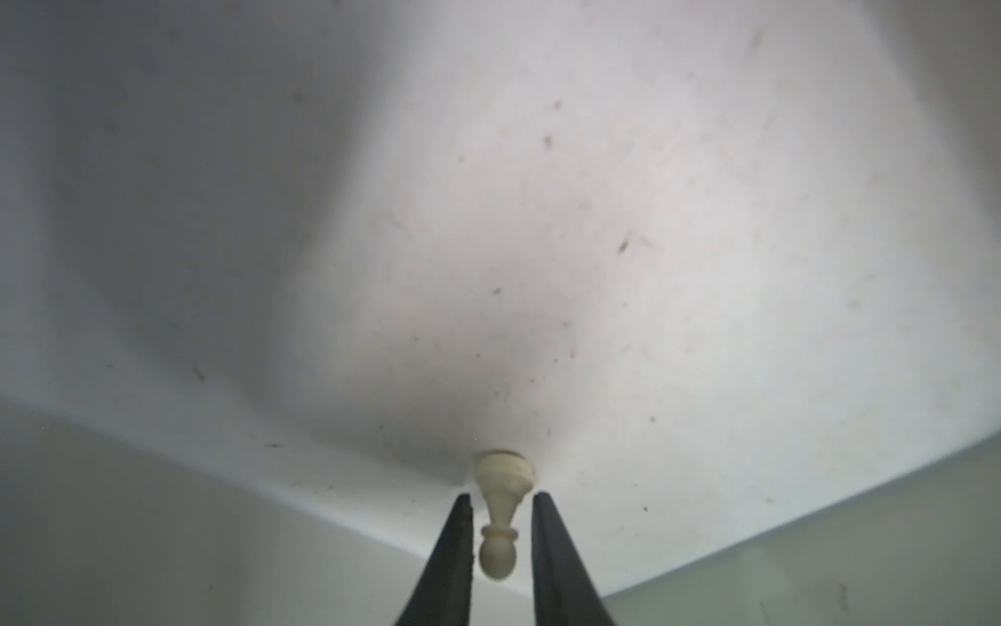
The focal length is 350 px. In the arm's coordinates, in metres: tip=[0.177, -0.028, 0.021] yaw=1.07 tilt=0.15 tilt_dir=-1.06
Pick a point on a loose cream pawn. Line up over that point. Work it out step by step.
Loose cream pawn: at (497, 520)
Spot straight below the gripper: (497, 517)
Offset right in the image ≈ 0.000 m
Offset up in the image ≈ 0.006 m
Image right, in the arm's axes = (cos(yaw), sin(yaw)) = (cos(1.07), sin(1.07)) = (0.480, 0.877)
Image up, in the arm's axes = (-sin(yaw), cos(yaw)) = (-0.877, 0.480)
Move = offset right × image right + offset up × image up = 0.000 × (0.480, 0.877) + 0.006 × (-0.877, 0.480) = (-0.005, 0.003) m
New position = tip + move = (0.177, -0.028) + (-0.005, 0.003) = (0.172, -0.025) m
Length of the move = √((-0.005)² + 0.003²) = 0.006 m
Lined up before the move (within 0.02 m)? 0.006 < 0.02, so yes
